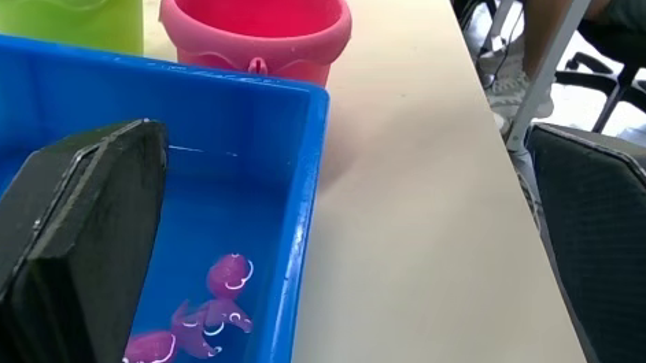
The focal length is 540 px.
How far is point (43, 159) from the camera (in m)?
0.070
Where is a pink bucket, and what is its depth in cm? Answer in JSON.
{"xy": [284, 26], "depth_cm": 35.9}
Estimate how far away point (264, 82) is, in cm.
26.9
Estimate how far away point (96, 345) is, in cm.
6.5
